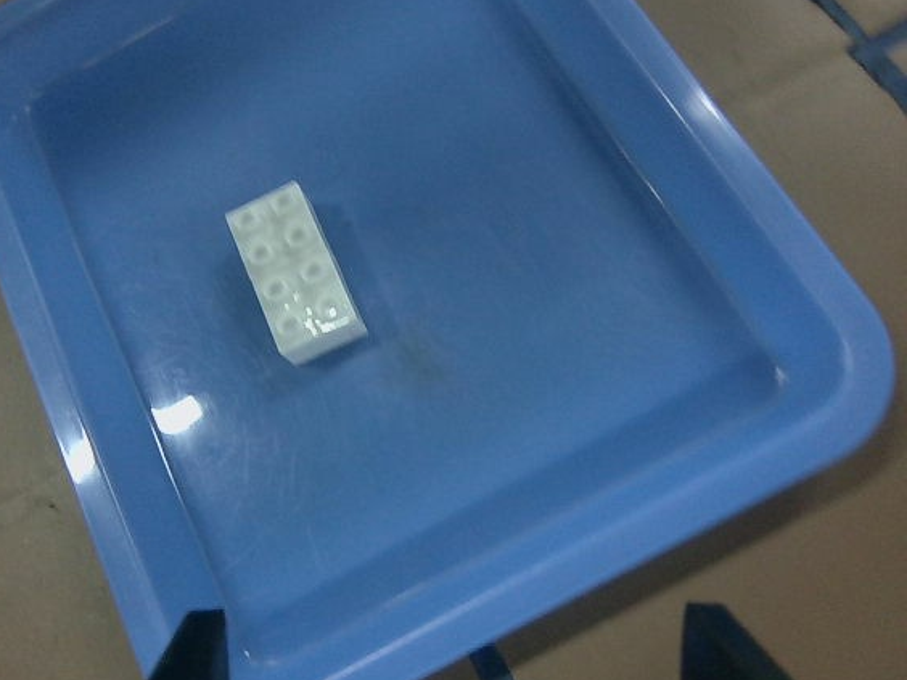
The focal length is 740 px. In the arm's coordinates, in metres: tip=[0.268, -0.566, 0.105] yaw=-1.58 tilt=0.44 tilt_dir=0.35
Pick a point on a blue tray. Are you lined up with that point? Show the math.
Blue tray: at (619, 346)
Where the gripper would land: (477, 618)
Error right in the image ≈ 0.056 m
Error up in the image ≈ 0.094 m
Image right, in the arm's axes = (cos(yaw), sin(yaw)) = (cos(-1.58), sin(-1.58)) = (-0.009, -1.000)
Image up, in the arm's axes = (-sin(yaw), cos(yaw)) = (1.000, -0.009)
Move = error right × image right + error up × image up = 0.056 × (-0.009, -1.000) + 0.094 × (1.000, -0.009) = (0.093, -0.057) m
Target = tip + move = (0.268, -0.566) + (0.093, -0.057) = (0.361, -0.623) m
Length of the move = √(0.093² + (-0.057)²) = 0.109 m
Lined up (within 0.02 m)? 0.109 ≥ 0.02, so no
